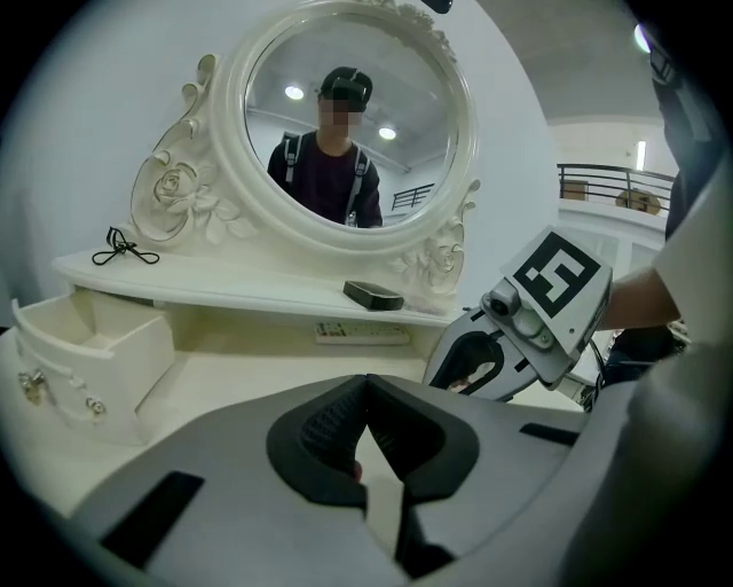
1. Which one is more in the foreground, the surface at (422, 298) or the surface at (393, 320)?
The surface at (393, 320) is the nearer one.
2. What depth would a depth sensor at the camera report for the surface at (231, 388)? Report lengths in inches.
It's 5.3 inches away.
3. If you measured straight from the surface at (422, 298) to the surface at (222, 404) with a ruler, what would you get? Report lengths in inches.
approx 13.6 inches
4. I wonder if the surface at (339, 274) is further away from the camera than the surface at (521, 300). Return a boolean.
true
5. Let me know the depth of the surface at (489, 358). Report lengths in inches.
Roughly 6.0 inches from the viewpoint.
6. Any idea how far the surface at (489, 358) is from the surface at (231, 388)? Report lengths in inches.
It comes to 10.4 inches.
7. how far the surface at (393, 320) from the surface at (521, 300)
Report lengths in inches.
About 5.7 inches.
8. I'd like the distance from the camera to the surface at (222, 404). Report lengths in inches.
About 4.5 inches from the camera.
